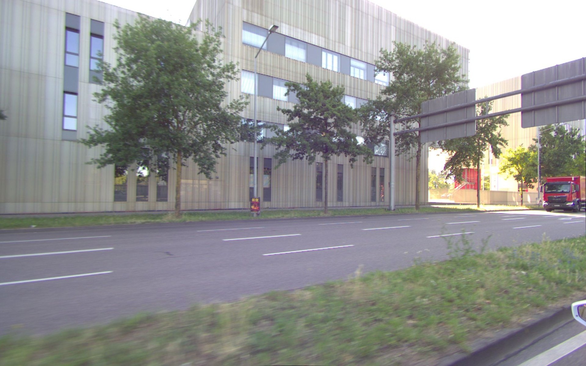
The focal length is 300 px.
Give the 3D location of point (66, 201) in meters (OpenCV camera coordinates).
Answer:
(-14.37, 0.96, 18.85)

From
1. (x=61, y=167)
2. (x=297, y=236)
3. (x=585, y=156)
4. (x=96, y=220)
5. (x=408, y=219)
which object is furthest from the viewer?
(x=585, y=156)

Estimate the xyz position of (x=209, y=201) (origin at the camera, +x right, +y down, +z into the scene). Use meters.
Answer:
(-6.70, 1.22, 23.60)

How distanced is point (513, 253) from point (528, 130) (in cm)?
6443

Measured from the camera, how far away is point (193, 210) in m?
18.9

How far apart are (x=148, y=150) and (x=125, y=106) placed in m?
4.24

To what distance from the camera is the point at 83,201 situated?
63.3 feet

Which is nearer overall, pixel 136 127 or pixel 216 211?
pixel 136 127

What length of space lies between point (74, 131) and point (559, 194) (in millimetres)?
41588

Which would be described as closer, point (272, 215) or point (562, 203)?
point (272, 215)

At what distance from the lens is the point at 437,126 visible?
70.9ft

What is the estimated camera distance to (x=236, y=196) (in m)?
24.8

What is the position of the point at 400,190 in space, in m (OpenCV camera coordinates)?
(12.49, 0.59, 35.66)

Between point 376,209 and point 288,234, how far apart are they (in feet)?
47.3

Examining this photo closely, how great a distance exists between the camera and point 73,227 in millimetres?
12341

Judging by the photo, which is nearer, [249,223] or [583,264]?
[583,264]

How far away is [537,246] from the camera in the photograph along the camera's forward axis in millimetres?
6313

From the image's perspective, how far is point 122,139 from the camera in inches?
571

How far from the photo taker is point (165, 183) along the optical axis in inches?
865

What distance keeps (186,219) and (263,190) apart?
11768mm

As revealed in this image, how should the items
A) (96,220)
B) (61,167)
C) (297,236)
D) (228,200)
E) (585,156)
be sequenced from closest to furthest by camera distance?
1. (297,236)
2. (96,220)
3. (61,167)
4. (228,200)
5. (585,156)

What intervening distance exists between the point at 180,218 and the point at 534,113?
1986 centimetres

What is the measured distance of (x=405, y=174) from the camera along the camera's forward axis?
119 feet
